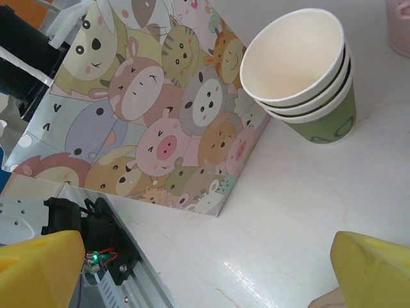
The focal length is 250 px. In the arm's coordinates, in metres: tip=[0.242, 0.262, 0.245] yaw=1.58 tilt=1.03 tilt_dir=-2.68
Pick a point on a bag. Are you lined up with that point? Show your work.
Bag: at (161, 121)
Spot straight below the gripper: (336, 257)
Gap right in the image ≈ -0.094 m
Gap up in the image ≈ 0.114 m
Image right, in the arm's axes = (cos(yaw), sin(yaw)) = (cos(1.58), sin(1.58)) = (-0.009, 1.000)
Image up, in the arm's axes = (-sin(yaw), cos(yaw)) = (-1.000, -0.009)
Move = gap right × image right + gap up × image up = -0.094 × (-0.009, 1.000) + 0.114 × (-1.000, -0.009) = (-0.113, -0.095) m
Target = tip + move = (0.242, 0.262) + (-0.113, -0.095) = (0.129, 0.167) m
Distance to move = √((-0.113)² + (-0.095)²) = 0.148 m
Lined up (within 0.02 m)? 0.148 ≥ 0.02, so no
